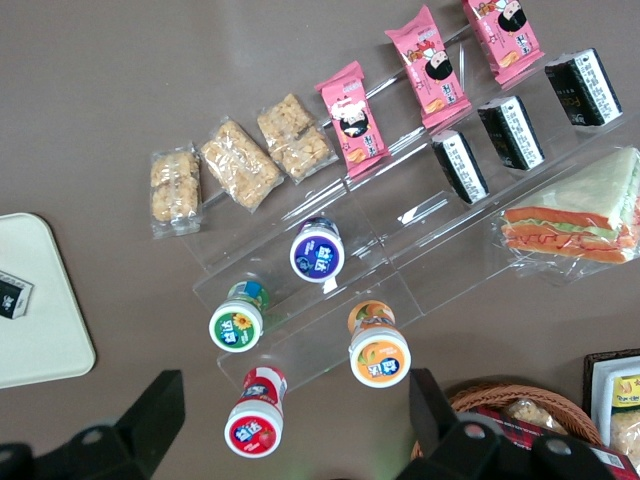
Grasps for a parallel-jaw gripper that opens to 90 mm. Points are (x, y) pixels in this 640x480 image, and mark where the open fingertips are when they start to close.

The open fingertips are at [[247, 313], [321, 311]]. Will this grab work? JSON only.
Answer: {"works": false, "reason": "finger_hits_object"}

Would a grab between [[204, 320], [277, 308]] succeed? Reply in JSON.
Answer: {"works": true}

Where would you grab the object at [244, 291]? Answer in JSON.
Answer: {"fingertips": [[210, 302], [271, 330]]}

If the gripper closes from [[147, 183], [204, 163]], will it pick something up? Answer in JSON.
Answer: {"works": true}

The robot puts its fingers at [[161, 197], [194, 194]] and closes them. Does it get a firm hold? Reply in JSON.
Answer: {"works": false, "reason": "too_narrow"}

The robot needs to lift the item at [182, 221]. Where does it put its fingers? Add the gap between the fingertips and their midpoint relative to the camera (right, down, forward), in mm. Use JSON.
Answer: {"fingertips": [[146, 197], [207, 186]], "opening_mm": 89, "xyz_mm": [-203, -67, 528]}

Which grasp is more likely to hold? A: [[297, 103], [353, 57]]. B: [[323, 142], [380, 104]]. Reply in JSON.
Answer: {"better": "B", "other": "slips"}

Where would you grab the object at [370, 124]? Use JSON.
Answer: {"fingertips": [[334, 155], [384, 130]]}

